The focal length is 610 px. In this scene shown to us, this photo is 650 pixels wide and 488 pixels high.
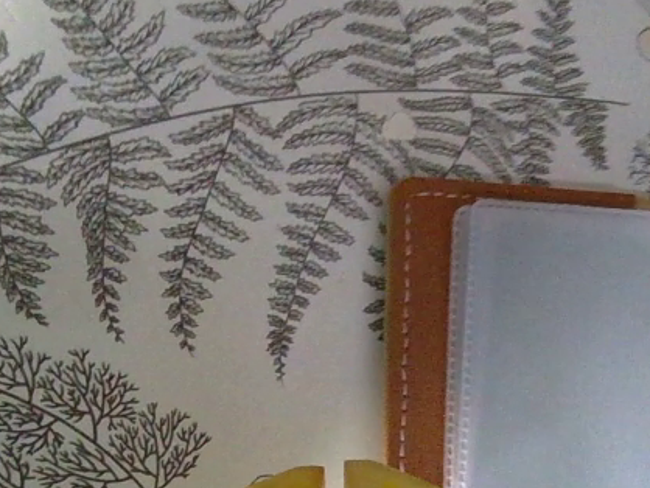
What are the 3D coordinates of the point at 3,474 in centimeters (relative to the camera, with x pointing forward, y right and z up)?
(10.1, -5.5, -3.9)

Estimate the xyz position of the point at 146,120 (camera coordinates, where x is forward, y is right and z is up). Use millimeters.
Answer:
(109, -32, 22)

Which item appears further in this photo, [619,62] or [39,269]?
[619,62]

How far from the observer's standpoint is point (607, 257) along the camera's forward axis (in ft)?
0.418

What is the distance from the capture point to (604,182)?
0.138 meters

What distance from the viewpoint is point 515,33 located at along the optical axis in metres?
0.132

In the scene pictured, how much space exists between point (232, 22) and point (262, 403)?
71 millimetres

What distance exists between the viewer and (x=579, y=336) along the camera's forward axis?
0.125 m

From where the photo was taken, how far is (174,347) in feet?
0.359

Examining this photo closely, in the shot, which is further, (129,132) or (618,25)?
(618,25)

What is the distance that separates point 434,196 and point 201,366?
0.180 ft

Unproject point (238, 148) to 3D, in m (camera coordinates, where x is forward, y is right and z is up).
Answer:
(0.114, -0.016, 0.018)

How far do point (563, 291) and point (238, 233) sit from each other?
6.7cm

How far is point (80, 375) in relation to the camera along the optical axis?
10.5 cm

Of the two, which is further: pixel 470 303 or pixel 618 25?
pixel 618 25

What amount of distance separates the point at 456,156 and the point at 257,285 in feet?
0.162

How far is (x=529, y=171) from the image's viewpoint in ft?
0.432

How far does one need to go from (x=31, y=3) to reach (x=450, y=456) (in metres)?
0.112

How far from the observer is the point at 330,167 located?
119 millimetres

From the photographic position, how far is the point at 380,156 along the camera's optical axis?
12.2 cm

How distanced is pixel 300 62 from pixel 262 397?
2.53 inches
